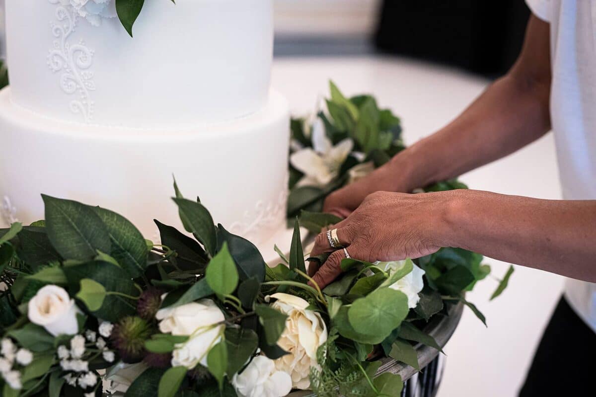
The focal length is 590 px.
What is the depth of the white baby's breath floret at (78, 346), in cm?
66.0
